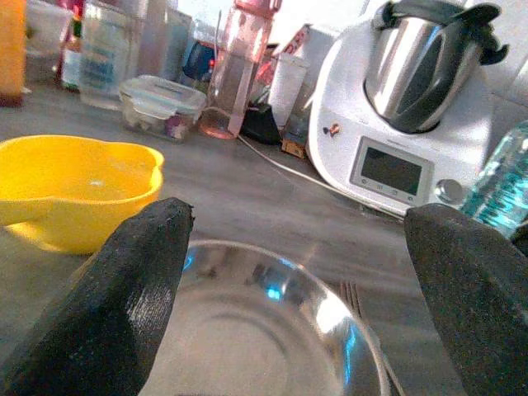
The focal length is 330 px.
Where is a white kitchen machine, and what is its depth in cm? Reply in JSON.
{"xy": [400, 120], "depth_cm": 53.3}
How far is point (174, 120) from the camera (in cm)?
47.6
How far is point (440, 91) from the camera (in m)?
0.471
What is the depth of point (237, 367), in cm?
18.2
